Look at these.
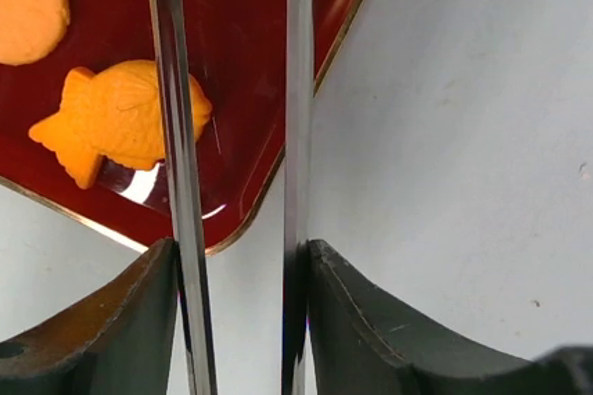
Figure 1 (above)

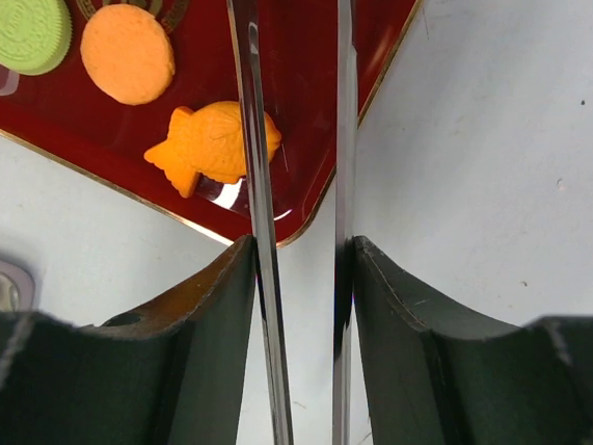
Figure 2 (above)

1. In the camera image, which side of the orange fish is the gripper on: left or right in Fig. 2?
right
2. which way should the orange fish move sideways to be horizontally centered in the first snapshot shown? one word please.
right
